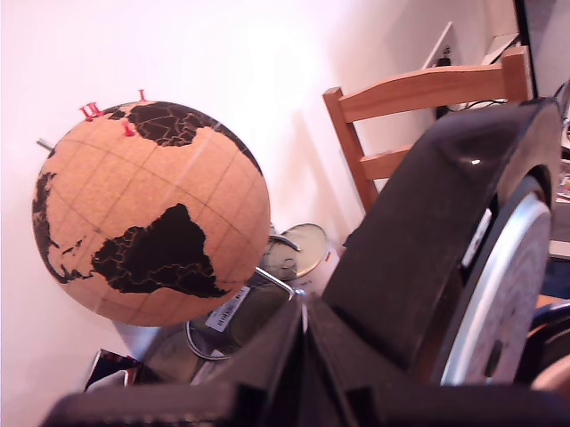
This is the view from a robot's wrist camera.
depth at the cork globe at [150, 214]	36.0 centimetres
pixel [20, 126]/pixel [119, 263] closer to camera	Pixel [119, 263]
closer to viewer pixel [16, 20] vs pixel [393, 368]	Pixel [393, 368]
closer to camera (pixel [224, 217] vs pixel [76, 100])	Pixel [224, 217]
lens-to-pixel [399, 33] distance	109.3 centimetres
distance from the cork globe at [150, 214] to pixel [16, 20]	32.1 centimetres
